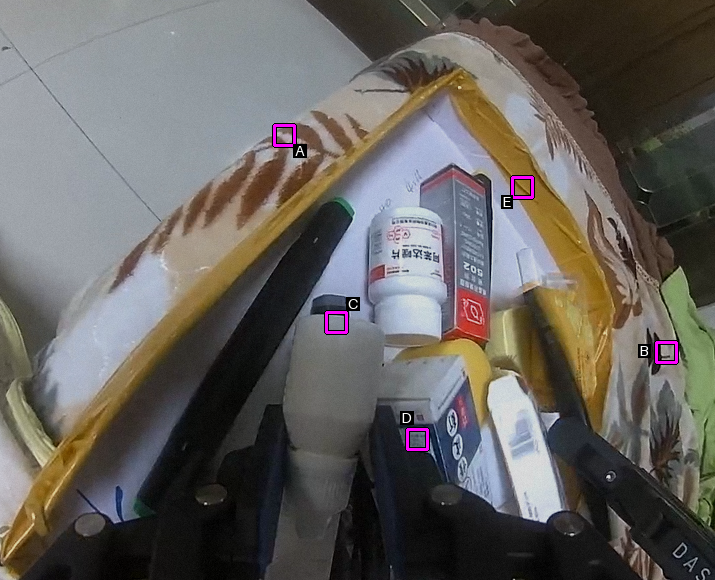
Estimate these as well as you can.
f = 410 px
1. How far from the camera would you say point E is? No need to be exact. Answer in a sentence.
I'd say 10 inches.
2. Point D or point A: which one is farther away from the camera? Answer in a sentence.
That would be point A.
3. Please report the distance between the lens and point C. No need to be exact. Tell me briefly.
4 inches, roughly.
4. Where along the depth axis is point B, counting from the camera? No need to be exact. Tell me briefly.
About 18 inches from the camera.
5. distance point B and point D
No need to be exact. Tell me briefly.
Somewhere around 21 inches.
